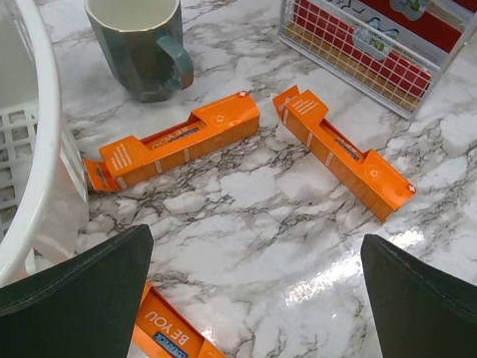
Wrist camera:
Q1. Of two statements, 'the grey-green mug is left of the centre' and 'the grey-green mug is right of the centre', which is true, the first or the second?
A1. the first

Q2. If you swept your gaze across the photo from one side edge to the other, which edge, right or left, should you start from to reach the orange box at pixel (366,174) as late as possible?
A2. left

Q3. Which direction in the picture, left or right, would the grey-green mug travel if it were pushed directly toward the gripper?
A3. right

